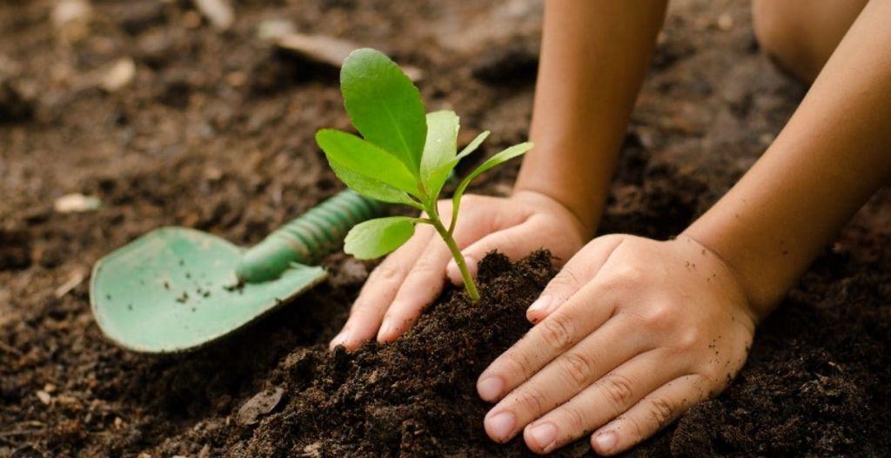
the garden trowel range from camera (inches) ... 30.0
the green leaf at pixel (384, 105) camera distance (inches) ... 22.2
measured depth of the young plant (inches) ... 22.5
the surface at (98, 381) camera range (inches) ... 29.0
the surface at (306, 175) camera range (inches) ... 35.6
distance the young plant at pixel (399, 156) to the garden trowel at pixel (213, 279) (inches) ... 9.3
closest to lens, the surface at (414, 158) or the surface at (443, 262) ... surface at (414, 158)
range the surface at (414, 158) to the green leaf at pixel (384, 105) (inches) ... 1.1
